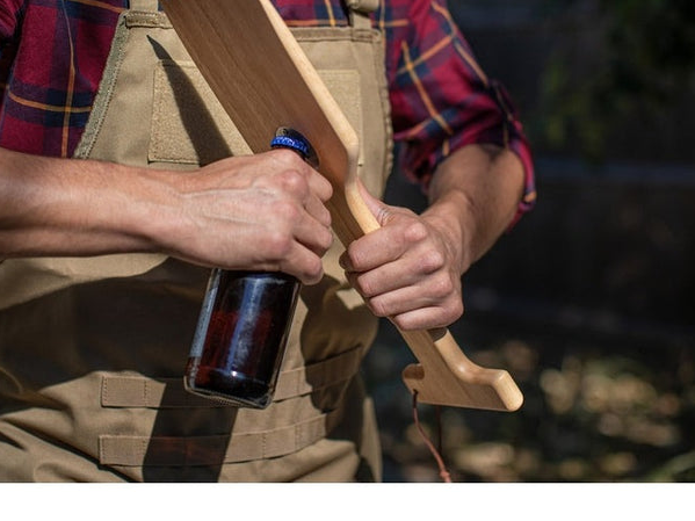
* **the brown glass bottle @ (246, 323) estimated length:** 0.215 m
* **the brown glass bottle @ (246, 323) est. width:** 0.068 m
